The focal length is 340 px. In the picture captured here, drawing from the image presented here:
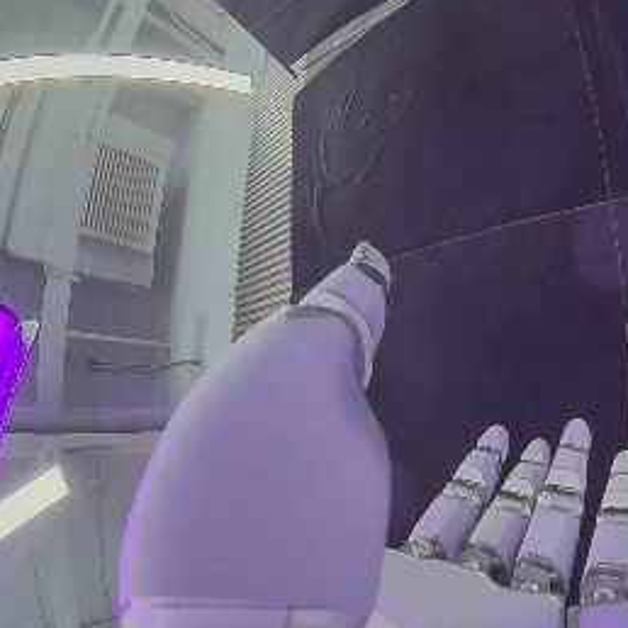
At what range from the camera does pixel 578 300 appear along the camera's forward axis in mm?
494

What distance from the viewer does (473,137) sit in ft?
2.310

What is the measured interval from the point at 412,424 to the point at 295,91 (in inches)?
47.08

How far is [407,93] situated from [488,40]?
0.854 ft

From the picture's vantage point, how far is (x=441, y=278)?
73.1cm

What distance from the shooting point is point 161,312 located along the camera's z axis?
2092mm

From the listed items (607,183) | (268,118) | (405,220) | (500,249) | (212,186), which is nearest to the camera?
(607,183)

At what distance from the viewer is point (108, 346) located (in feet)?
6.135

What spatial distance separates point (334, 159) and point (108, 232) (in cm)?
147.4

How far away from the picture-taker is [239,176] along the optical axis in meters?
1.656

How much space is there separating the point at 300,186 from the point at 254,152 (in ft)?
1.624

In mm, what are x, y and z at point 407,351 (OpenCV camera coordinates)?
(226, 72, 776)

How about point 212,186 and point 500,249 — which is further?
point 212,186

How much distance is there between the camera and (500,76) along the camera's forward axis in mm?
658

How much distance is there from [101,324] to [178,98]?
141.4 centimetres

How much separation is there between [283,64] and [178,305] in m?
1.255

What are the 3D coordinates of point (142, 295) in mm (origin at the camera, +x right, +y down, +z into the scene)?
(-1112, -115, 2041)

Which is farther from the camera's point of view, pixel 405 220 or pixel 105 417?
pixel 105 417

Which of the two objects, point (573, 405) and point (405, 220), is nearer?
point (573, 405)

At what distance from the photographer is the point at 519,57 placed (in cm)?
62.0

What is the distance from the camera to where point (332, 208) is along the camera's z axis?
106.4 cm

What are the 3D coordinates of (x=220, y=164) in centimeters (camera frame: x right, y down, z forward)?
(-56.3, -69.9, 188.1)

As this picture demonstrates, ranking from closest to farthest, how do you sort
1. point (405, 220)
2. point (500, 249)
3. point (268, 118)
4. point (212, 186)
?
point (500, 249) < point (405, 220) < point (268, 118) < point (212, 186)
